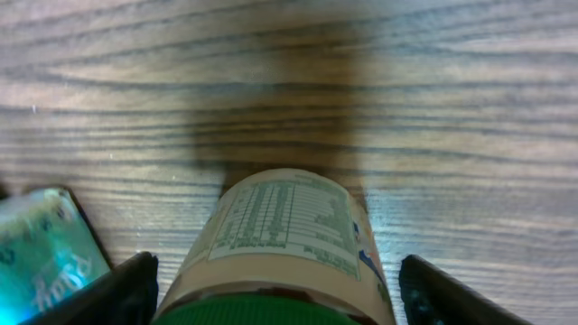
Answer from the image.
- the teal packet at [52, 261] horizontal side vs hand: Left.
